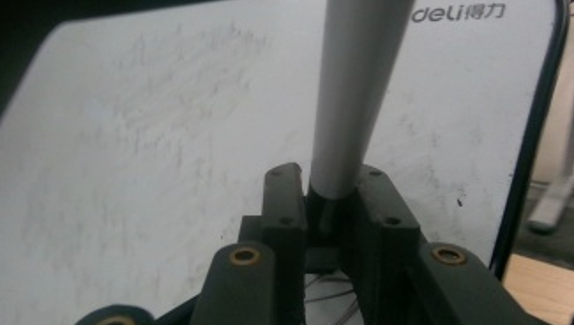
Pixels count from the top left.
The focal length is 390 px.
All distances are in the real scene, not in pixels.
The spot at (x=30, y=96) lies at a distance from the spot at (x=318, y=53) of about 28.1 centimetres.
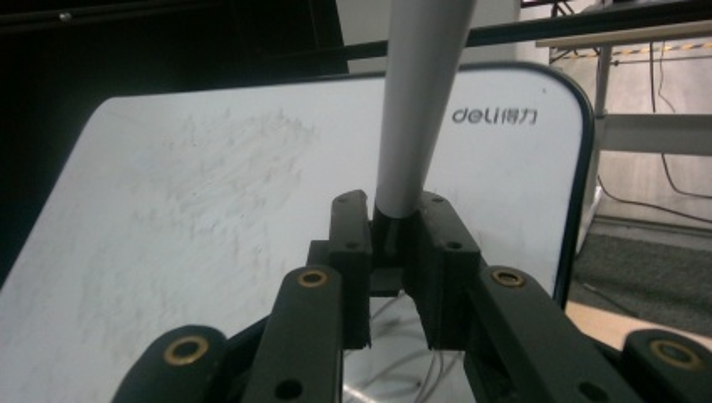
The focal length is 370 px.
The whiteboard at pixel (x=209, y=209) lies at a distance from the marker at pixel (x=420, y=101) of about 16.5 centimetres.
